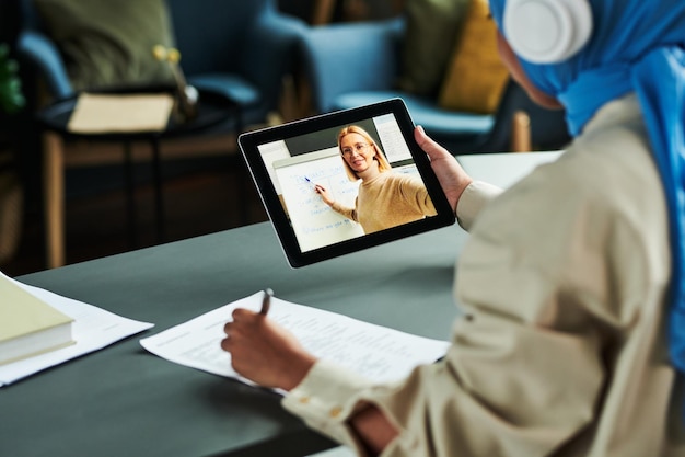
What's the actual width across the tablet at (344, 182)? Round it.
About 0.2 meters, judging by the image.

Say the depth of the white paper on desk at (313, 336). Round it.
1.8 meters, roughly.

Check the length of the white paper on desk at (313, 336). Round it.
That's around 0.3 meters.

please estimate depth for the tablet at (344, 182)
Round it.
1.9 meters, roughly.

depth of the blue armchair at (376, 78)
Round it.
The depth is 3.7 meters.

